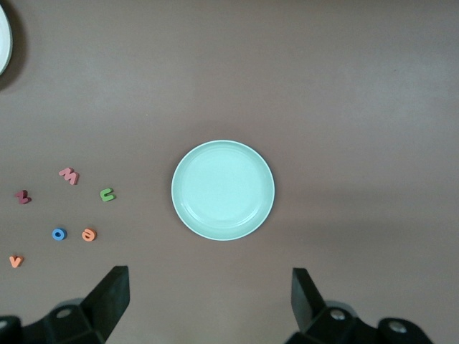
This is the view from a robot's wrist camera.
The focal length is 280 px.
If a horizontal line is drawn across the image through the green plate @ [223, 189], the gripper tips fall below it.
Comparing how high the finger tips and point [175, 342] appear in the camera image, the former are higher.
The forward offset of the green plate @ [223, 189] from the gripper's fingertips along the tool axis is 0.393m.
